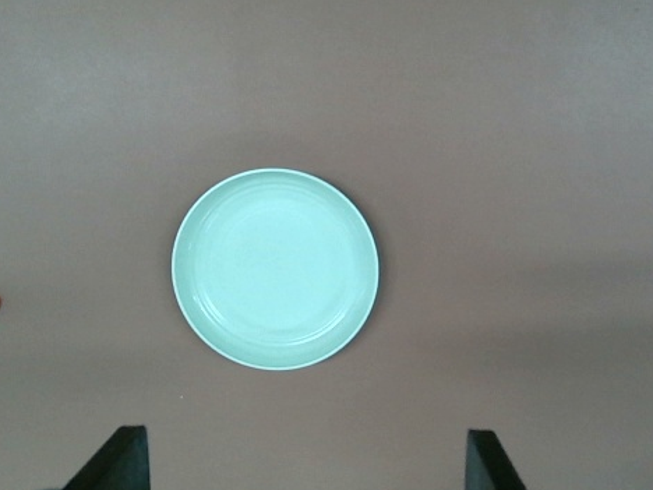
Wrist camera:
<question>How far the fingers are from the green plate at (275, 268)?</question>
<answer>14.9 in</answer>
